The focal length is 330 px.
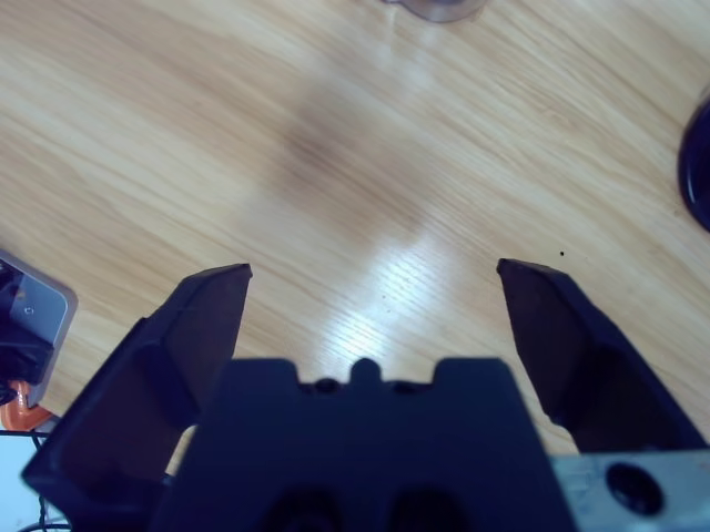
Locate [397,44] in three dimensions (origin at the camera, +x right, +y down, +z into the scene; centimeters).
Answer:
(2.1, -15.0, 20.7)

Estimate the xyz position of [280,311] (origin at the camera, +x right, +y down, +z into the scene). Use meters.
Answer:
(-0.063, 0.022, 0.245)

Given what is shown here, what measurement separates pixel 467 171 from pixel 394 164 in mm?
50

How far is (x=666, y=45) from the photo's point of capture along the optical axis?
20.6 cm

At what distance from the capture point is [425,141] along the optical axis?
0.220m

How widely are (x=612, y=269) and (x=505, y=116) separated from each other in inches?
5.36

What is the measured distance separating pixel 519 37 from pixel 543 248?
138 millimetres

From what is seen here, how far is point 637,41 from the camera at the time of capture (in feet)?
0.676

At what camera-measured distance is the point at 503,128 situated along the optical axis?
0.218 m

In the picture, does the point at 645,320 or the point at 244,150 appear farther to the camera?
the point at 645,320

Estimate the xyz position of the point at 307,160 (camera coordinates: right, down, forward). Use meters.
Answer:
(-0.038, -0.082, 0.222)

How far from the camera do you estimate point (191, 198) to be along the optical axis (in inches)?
8.91

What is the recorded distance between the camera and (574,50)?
208 millimetres

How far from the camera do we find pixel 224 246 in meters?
0.234

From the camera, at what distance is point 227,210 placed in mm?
228

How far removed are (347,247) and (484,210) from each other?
0.325 ft

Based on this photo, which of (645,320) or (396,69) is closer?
(396,69)

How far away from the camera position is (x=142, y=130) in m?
0.216

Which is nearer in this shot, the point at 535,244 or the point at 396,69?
the point at 396,69

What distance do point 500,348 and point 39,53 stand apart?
1.253ft

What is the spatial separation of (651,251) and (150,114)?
1.186 ft
